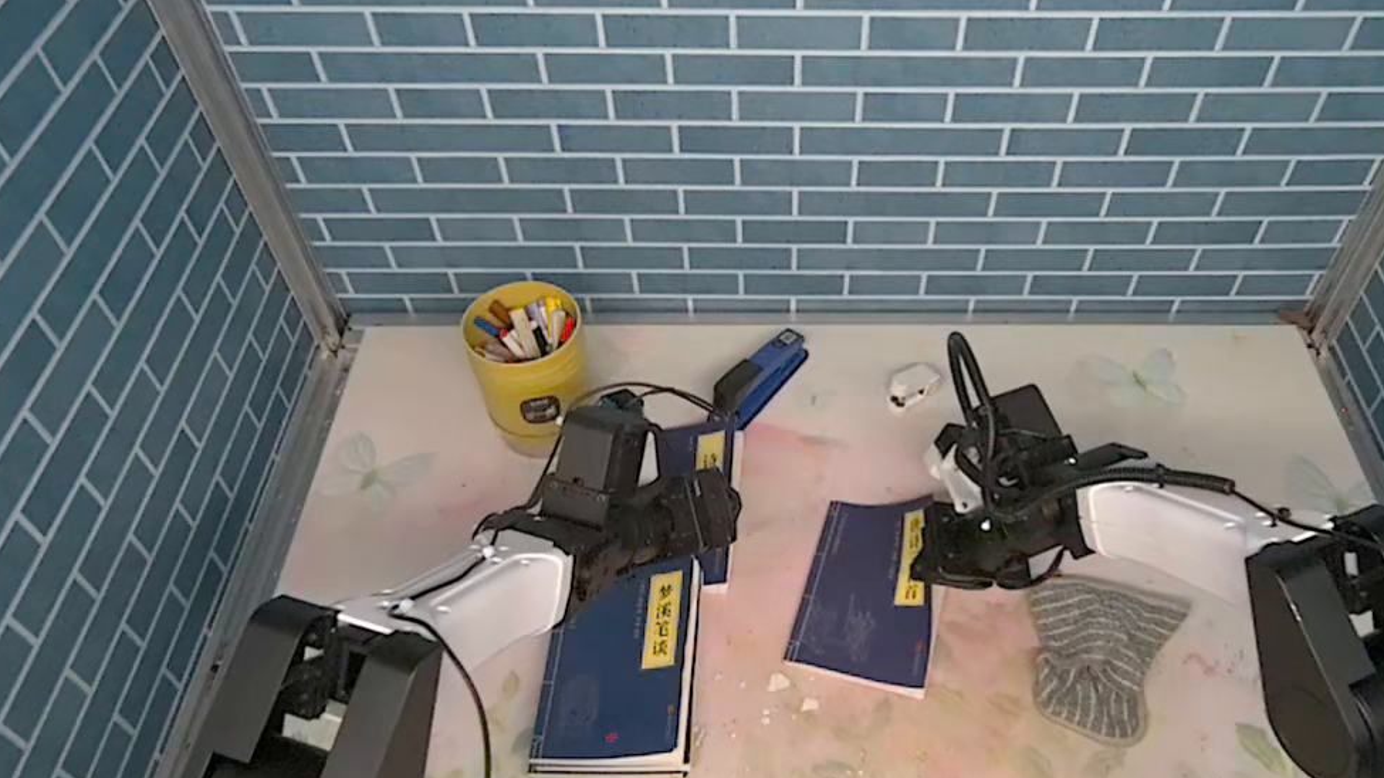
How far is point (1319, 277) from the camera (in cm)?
124.4
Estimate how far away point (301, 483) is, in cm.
110.7
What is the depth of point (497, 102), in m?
1.047
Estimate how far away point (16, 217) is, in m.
0.762
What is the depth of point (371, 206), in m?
1.145
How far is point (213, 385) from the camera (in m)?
1.035
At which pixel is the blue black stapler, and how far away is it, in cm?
(747, 386), 112.2 cm
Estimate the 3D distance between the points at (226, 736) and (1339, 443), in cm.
108.8
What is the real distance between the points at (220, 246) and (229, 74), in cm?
17.0
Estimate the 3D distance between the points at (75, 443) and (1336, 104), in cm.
118.7
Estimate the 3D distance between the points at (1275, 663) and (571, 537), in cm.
43.3
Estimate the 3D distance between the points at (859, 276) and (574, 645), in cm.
54.7
